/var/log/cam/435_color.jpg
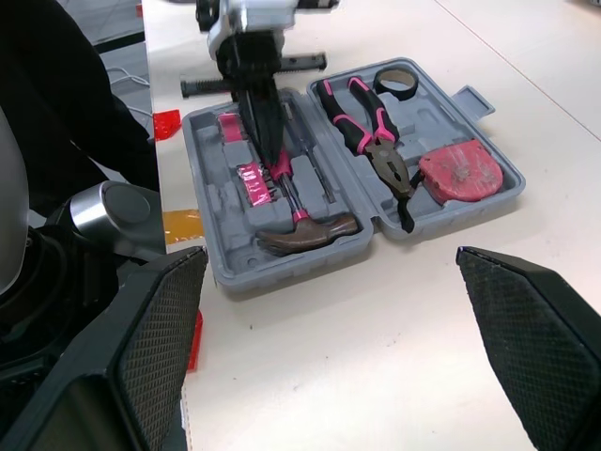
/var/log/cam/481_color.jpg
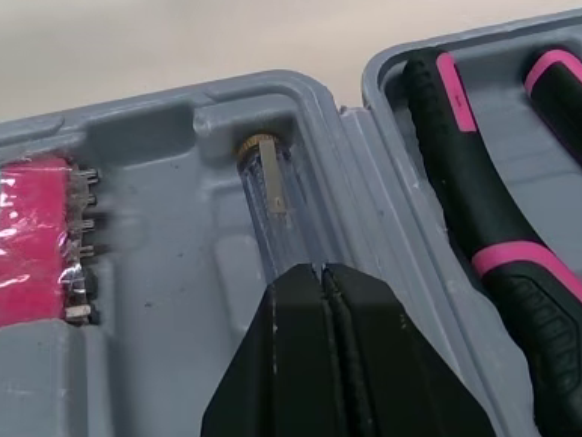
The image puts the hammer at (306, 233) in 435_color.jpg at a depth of 264 mm.
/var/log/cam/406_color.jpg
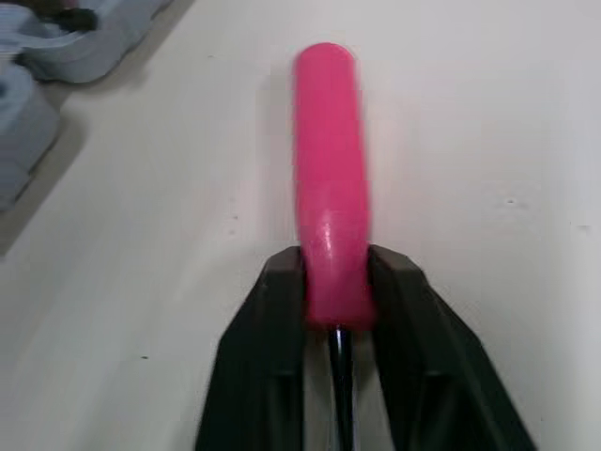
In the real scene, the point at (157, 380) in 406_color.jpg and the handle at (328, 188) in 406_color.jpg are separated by 64 mm, point to point.
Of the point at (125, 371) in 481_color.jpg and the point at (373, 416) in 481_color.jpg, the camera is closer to the point at (373, 416) in 481_color.jpg.
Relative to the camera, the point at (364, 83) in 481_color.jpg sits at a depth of 146 mm.
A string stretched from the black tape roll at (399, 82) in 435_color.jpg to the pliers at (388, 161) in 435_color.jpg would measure 116 mm.
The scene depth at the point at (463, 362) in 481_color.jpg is 105 mm.
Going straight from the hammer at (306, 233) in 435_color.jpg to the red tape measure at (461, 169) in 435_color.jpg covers 132 mm.
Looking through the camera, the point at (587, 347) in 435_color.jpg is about 60 mm away.
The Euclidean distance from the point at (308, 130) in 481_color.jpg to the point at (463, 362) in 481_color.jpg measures 64 mm.
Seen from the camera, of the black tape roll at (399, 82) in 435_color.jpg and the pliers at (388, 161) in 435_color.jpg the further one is the black tape roll.
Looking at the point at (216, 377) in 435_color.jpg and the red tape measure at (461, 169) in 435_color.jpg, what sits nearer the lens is the point at (216, 377) in 435_color.jpg.
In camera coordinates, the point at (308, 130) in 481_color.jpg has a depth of 140 mm.
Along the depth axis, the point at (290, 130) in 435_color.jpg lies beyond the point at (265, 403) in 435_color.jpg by 119 mm.
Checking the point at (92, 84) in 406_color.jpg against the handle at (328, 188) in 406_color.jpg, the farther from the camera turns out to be the point at (92, 84) in 406_color.jpg.
